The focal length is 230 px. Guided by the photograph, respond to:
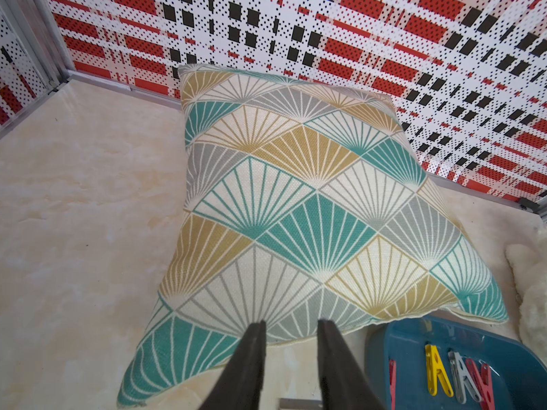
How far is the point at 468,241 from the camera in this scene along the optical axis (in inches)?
10.40

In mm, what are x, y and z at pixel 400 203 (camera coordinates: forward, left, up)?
(242, -139, 2)

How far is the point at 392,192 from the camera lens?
24.5 cm

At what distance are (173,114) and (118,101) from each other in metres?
0.10

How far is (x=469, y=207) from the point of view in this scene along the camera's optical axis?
0.52 meters

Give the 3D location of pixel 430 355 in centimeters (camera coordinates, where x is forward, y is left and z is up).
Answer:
(31.4, -22.4, -20.0)

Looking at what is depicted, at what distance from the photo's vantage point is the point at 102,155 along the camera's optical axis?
0.39 meters

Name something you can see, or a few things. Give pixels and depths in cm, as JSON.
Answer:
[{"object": "fan-patterned pillow", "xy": [295, 199], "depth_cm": 21.5}]

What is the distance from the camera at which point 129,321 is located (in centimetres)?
28.1

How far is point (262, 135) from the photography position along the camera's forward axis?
244 millimetres

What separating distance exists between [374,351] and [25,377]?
367mm

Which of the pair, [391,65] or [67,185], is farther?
[391,65]

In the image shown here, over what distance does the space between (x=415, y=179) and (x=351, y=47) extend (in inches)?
10.89

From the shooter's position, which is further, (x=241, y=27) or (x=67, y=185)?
(x=241, y=27)

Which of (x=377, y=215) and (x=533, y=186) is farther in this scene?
(x=533, y=186)

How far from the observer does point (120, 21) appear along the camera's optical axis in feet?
1.40

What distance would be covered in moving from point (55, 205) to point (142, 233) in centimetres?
11.7

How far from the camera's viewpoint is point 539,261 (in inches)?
15.73
